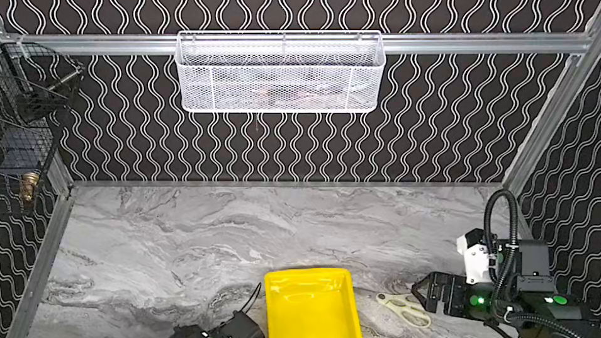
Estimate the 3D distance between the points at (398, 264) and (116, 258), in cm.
65.5
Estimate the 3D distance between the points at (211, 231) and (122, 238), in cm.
21.3
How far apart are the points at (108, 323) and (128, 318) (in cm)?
4.2
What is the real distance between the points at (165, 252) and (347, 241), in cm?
42.8
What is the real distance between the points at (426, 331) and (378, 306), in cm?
10.7
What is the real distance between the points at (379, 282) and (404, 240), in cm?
14.1
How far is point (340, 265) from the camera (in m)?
1.076
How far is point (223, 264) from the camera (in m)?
1.077
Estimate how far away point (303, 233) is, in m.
1.132
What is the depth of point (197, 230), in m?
1.137
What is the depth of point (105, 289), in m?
1.044
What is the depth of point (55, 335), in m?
0.978
